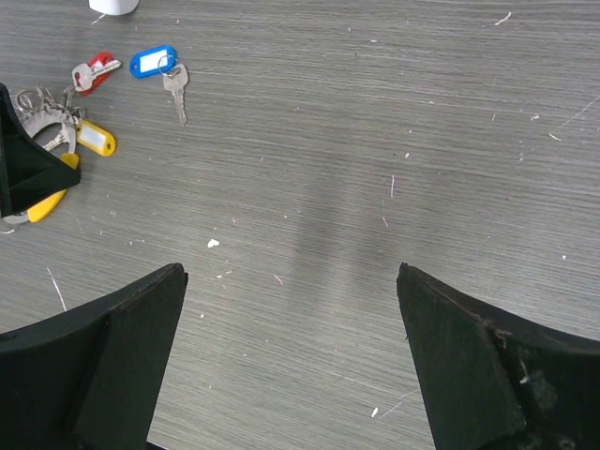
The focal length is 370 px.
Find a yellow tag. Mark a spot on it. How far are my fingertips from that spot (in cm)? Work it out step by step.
Where the fingertips would meet: at (289, 273), depth ≈ 14.9 cm
Yellow tag: at (95, 138), depth ≈ 33.6 cm
Forward = object depth − fingertip depth = 33.6 − 14.9 = 18.7 cm
Right of the fingertips ≈ -18.1 cm
Down from the fingertips ≈ -10.1 cm
Total distance = √(forward² + right² + down²) = √(18.7² + (-18.1)² + (-10.1)²) = 27.9 cm
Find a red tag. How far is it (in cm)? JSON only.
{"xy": [103, 58], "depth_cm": 33.8}
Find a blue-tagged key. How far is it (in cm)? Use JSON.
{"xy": [153, 61], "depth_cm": 32.1}
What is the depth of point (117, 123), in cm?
33.7
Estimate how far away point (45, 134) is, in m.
0.361
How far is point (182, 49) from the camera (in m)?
0.319
